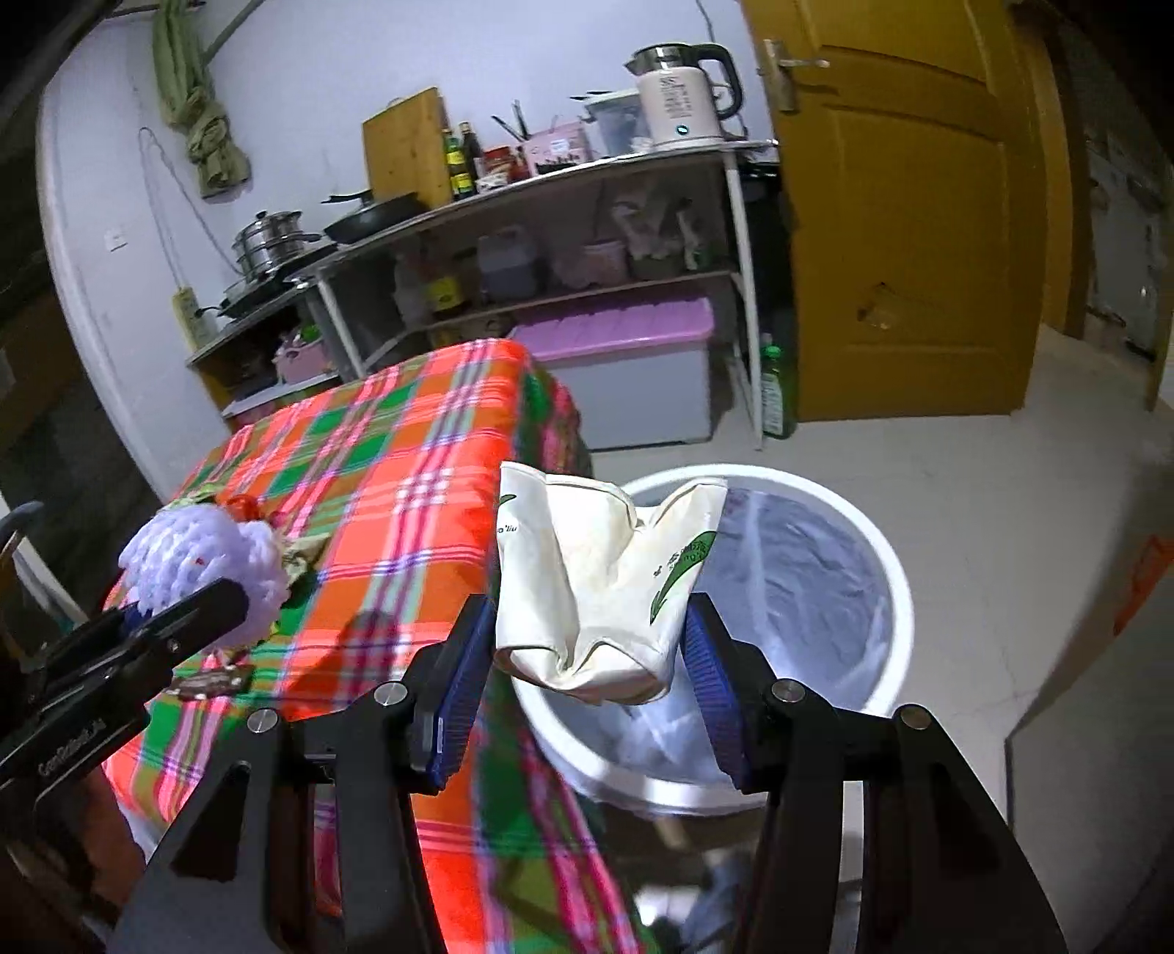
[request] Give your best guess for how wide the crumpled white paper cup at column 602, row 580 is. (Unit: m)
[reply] Measured across, the crumpled white paper cup at column 602, row 580 comes to 0.052 m.
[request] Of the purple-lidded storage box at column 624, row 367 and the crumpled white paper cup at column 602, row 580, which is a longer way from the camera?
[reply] As for the purple-lidded storage box at column 624, row 367 and the crumpled white paper cup at column 602, row 580, the farther away is the purple-lidded storage box.
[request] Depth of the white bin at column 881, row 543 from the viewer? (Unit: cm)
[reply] The range from the camera to the white bin at column 881, row 543 is 23.9 cm.
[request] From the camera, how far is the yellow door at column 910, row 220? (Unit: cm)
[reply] Along the camera's viewing axis, the yellow door at column 910, row 220 is 69.0 cm out.
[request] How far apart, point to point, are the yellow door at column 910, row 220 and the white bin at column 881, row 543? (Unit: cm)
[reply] The distance from the yellow door at column 910, row 220 to the white bin at column 881, row 543 is 98.1 cm.
